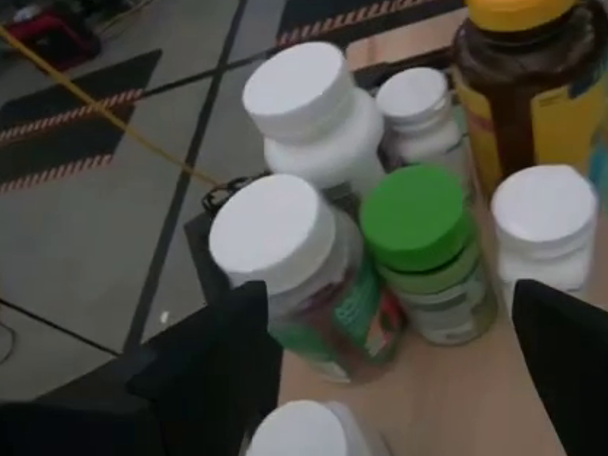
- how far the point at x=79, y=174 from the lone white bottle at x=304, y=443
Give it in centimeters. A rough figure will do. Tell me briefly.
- Just about 270 centimetres.
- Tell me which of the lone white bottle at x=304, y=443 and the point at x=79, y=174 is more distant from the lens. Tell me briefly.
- That would be the point at x=79, y=174.
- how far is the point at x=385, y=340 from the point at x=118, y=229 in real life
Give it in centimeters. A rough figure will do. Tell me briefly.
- About 209 centimetres, straight-line.
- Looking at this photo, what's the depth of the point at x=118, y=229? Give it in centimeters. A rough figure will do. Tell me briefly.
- The camera is 215 centimetres from the point at x=118, y=229.
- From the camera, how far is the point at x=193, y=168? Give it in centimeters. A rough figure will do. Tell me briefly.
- 220 centimetres or so.
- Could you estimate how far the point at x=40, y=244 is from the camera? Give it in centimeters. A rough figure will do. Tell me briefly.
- I'd say 234 centimetres.
